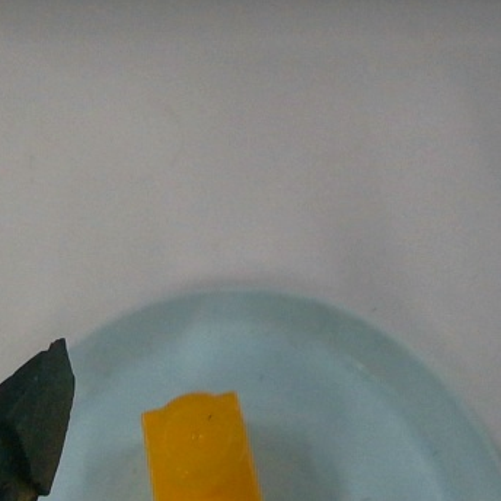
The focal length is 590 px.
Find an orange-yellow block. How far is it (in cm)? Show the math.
Position in the image: (210, 481)
Edge pixels: (155, 500), (256, 480)
Size in pixels = sqrt((256 - 155)^2 + (500 - 480)^2) = 103 px
Real size: about 2.8 cm
Depth = focal length * real size / size in pixels = 590 * 2.8 / 103 = 16.0 cm
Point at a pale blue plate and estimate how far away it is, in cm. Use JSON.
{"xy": [392, 388], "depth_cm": 22.2}
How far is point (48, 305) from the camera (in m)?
0.240
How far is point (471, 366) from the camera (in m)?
0.237
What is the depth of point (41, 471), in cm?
9.1
